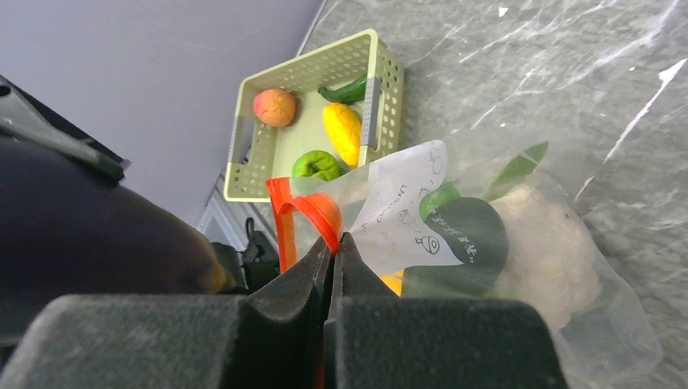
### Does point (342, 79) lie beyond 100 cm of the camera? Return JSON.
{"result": false}

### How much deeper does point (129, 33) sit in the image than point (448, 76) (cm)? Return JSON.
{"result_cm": 10.1}

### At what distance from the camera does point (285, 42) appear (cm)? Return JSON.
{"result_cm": 67.9}

